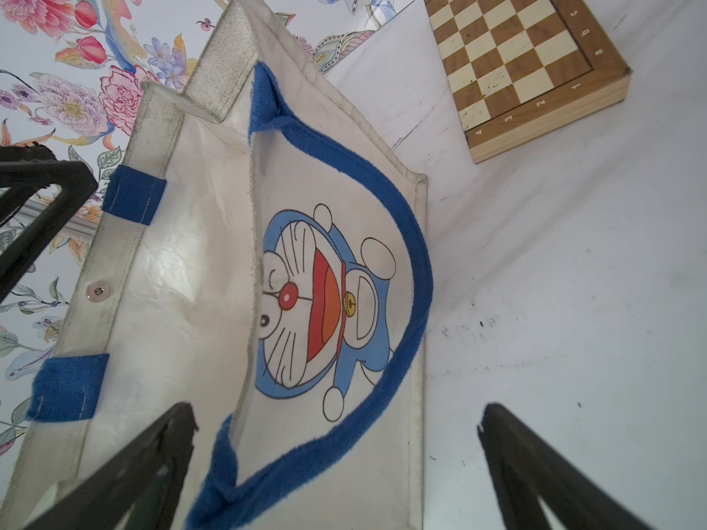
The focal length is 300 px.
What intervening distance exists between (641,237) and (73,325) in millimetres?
420

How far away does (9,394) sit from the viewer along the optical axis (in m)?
0.596

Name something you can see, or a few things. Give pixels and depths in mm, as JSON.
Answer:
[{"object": "chessboard", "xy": [513, 59], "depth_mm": 292}]

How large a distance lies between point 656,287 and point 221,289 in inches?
13.76

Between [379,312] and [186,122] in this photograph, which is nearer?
[186,122]

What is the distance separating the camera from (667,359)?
212mm

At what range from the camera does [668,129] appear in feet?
0.797

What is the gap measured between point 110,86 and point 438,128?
59.1 centimetres

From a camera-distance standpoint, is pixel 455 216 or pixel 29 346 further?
pixel 29 346

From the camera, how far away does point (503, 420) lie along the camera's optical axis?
0.090 meters

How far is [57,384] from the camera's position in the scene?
0.605ft

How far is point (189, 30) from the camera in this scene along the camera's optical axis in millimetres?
459

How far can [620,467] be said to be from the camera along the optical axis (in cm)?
20.9

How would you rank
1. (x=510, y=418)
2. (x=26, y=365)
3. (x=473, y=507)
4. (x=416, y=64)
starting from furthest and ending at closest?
(x=26, y=365) > (x=416, y=64) > (x=473, y=507) > (x=510, y=418)

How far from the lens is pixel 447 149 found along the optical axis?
34.0 centimetres

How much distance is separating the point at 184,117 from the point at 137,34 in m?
0.396

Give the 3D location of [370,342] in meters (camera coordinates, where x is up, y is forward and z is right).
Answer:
(-0.064, 0.272, 0.014)

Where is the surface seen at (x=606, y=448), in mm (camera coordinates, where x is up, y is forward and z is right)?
(-115, 214, 169)
